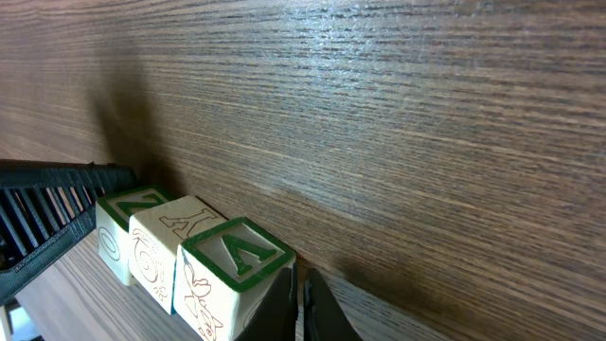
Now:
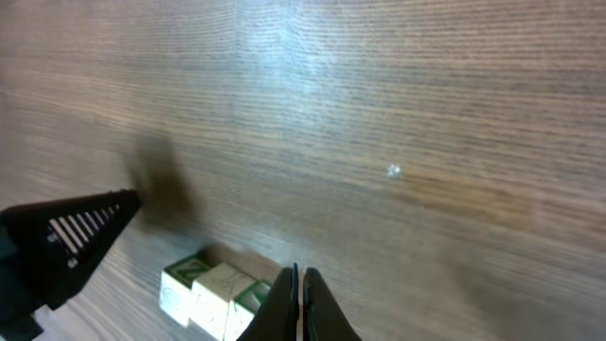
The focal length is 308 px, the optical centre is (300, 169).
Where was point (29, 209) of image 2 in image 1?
moved
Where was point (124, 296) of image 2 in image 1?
[94, 250]
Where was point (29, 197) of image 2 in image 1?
[6, 137]
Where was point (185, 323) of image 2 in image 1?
[125, 281]
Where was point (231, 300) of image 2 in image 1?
[179, 245]
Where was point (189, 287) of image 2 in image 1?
[126, 226]
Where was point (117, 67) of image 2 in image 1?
out of view
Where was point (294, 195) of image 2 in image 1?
[286, 60]
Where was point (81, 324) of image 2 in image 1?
[64, 282]
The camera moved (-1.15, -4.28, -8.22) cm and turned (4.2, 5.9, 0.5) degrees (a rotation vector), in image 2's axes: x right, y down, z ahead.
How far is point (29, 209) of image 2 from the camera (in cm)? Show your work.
Match in image 1: it moved, so can't triangulate
Depth by eye ≈ 18.7 cm
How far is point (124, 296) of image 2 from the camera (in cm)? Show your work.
Match in image 1: (94, 250)
Lens distortion: small
Corrected for the turn = (94, 250) rotated by (-4.2, -5.9, -0.5) degrees = (40, 285)
Disparity in x = 40 - 124 = -84 px
Pixels from centre = 40 - 300 = -260 px
Depth = (focal length * move right - pixels from centre * move ahead) / disparity = (308 * (-1.15) - (-260) * (-8.22)) / (-84) = (-354.2 - 2137.2) / (-84) = -2491.4 / (-84) = 29.7 cm
